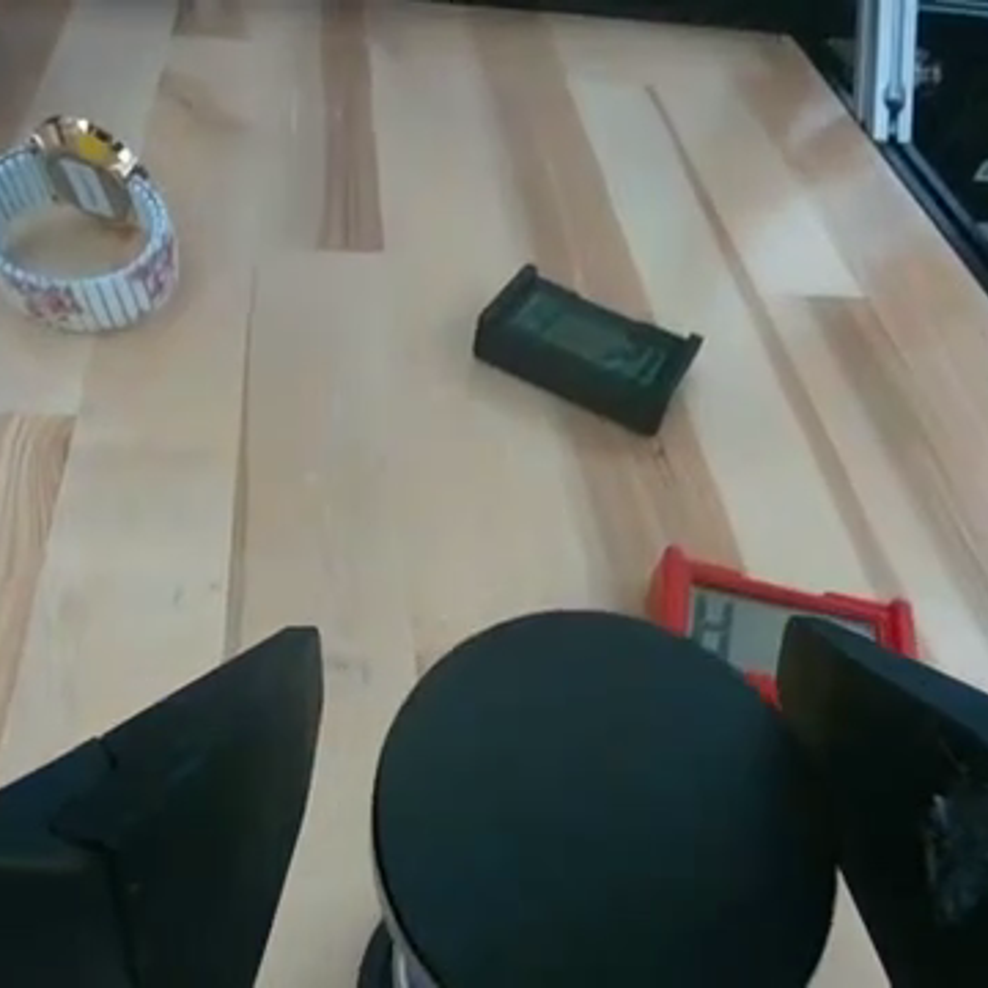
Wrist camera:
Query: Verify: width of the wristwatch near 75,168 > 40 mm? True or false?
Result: True
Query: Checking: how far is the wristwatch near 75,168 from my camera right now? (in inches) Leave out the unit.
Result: 10.7
